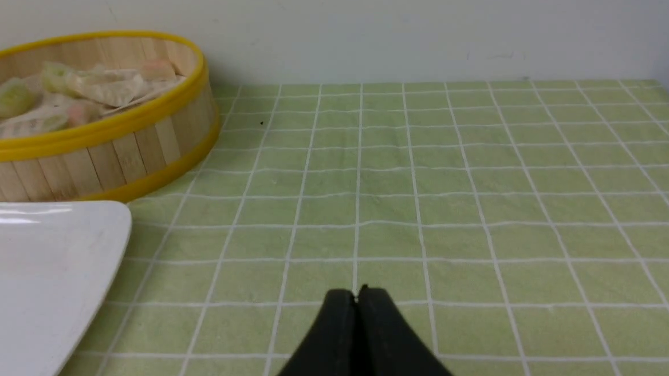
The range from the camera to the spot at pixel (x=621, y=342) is 28.8 centimetres.
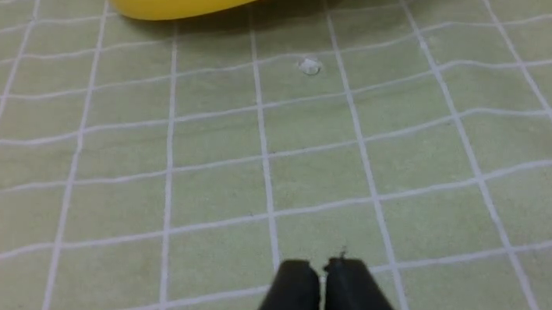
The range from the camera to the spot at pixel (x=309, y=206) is 31.5 centimetres.
